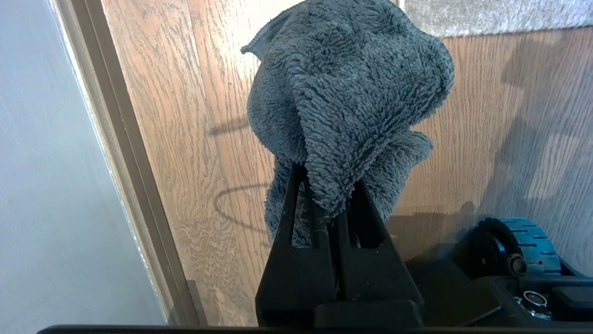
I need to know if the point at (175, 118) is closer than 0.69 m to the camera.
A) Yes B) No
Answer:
A
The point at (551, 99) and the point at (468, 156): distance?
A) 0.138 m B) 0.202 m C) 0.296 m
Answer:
A
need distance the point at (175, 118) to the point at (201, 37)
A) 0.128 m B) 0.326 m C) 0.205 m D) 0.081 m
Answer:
A
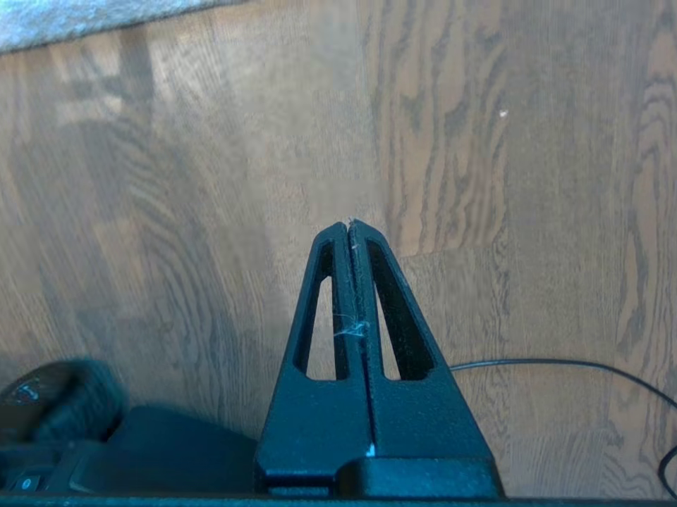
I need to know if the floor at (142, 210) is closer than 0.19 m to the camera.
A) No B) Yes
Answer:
A
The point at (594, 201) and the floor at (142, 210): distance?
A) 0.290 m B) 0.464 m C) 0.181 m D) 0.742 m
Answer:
B
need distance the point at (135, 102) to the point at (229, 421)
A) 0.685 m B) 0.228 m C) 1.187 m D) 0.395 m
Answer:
D
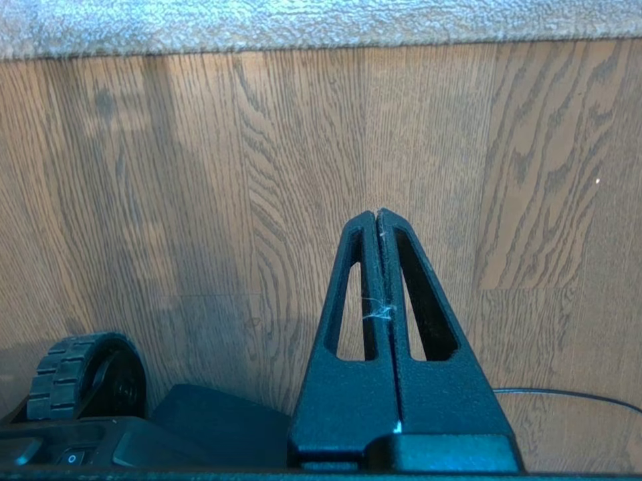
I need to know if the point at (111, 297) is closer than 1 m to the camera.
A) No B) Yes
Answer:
B
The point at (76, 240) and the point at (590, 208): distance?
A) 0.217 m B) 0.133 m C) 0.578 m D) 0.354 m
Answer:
C
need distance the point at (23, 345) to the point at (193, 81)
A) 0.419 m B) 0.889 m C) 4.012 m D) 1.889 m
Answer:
A
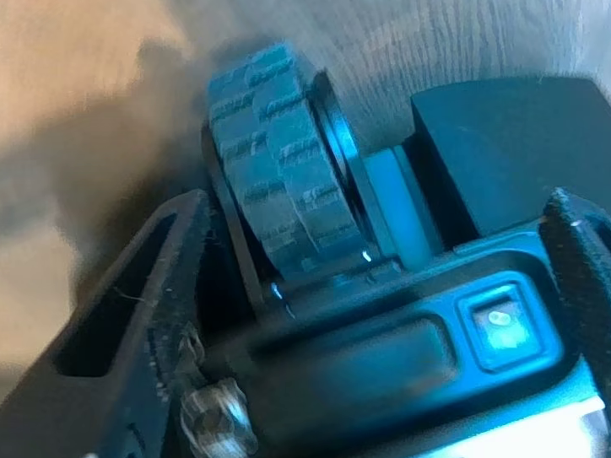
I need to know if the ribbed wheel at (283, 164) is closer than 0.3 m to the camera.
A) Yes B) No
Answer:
A
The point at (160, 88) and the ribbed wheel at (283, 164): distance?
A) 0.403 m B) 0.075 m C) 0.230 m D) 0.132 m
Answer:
D
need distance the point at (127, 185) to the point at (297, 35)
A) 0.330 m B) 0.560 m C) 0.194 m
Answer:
C
